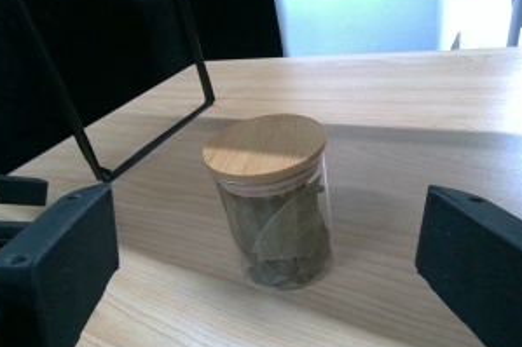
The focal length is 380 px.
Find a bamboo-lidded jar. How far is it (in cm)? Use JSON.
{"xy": [262, 156], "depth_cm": 19.3}
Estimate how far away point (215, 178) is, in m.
0.201
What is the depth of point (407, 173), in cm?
29.4
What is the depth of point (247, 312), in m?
0.219
